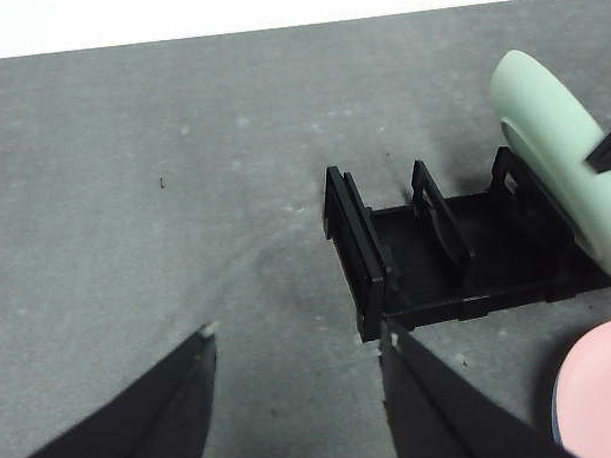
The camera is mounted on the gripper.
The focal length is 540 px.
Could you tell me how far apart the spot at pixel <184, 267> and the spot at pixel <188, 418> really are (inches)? About 14.9 in apart.
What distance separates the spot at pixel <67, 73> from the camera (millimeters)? I'd estimate 671 mm.
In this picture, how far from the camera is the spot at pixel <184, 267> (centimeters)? Depth: 46.8 cm.
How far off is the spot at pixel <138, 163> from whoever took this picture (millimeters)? 558 mm from the camera.
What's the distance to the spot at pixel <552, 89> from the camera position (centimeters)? That's 33.8 cm.
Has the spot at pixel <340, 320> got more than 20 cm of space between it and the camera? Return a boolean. True
